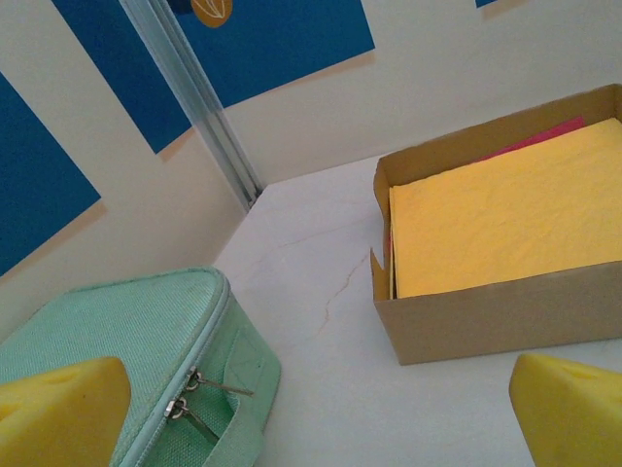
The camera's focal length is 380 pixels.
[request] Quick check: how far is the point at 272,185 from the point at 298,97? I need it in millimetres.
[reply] 139
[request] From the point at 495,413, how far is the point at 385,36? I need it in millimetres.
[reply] 445
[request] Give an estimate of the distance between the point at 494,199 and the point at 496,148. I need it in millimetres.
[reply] 74
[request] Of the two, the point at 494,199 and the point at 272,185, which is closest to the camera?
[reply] point at 494,199
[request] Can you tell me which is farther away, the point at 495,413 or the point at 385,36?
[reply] point at 385,36
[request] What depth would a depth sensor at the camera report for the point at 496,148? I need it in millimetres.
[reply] 359
